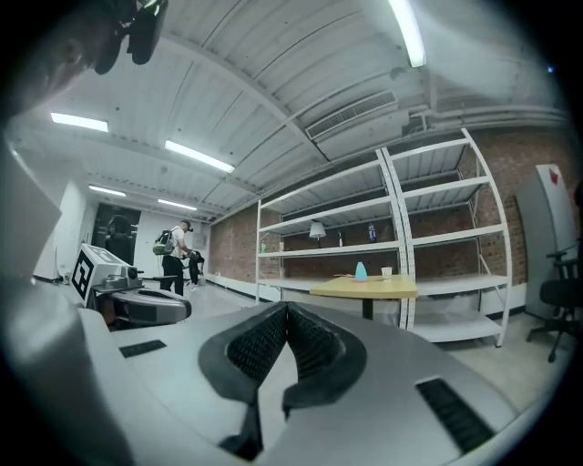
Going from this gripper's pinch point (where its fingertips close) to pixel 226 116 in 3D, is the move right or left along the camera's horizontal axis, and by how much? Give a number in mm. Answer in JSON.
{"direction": "left", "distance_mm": 880}

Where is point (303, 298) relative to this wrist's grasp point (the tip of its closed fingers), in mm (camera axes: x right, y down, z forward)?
(262, 1051, 2096)

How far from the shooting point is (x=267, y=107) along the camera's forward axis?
4.331 feet

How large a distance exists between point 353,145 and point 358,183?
702mm

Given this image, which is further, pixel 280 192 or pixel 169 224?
pixel 169 224

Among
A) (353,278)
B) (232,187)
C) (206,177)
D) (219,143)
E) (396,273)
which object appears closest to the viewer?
(353,278)

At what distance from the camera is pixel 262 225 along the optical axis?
3235mm

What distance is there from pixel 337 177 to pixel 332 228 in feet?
2.85

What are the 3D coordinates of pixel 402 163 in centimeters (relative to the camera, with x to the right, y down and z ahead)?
(118.6, -73.9, 110.9)

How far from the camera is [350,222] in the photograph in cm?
186.5

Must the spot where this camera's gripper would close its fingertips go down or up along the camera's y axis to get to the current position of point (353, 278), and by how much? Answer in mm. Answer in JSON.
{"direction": "down", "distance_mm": 335}

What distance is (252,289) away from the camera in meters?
3.08

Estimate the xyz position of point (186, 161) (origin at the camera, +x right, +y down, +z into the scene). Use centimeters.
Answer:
(-205.4, -145.5, 220.5)

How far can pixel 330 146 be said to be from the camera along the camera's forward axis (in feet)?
5.99

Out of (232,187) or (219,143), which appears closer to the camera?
(219,143)

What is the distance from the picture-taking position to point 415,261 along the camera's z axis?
1293 millimetres

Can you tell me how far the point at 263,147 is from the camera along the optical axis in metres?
2.21

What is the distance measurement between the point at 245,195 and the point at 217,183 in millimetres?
908

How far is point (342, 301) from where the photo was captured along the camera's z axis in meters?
1.79

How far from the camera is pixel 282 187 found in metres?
2.97

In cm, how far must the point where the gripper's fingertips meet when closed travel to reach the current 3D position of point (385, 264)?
190.6

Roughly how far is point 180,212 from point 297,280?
5173mm

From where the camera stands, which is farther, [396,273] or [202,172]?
[202,172]

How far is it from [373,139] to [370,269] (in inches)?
72.69

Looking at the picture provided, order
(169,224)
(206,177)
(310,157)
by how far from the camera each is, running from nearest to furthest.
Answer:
(310,157), (206,177), (169,224)

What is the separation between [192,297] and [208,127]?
11.985 ft

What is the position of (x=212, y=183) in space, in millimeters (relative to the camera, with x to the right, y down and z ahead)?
(-1938, -1291, 3150)
